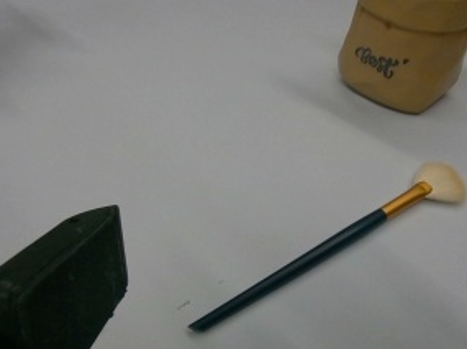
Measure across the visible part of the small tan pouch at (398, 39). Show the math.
Actual span ≈ 7.5 cm
Edges: (351, 23), (461, 62)
Span in pixels = √((461 − 351)² + (62 − 23)²) = 117 px
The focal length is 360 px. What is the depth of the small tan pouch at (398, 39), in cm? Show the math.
Distance = focal length × actual span ÷ span in pixels = 360 × 7.5 ÷ 117 = 23.1 cm
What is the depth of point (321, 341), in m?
0.147
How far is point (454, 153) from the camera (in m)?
0.222
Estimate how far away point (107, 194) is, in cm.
20.4
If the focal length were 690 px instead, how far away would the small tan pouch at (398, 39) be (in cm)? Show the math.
Distance = focal length × actual span ÷ span in pixels = 690 × 7.5 ÷ 117 = 44.2 cm
